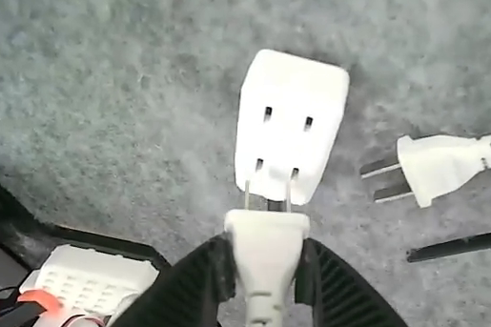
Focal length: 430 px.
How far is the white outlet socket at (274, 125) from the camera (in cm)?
13.8
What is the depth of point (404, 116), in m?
0.148
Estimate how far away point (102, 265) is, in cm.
21.8
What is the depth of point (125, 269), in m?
0.217
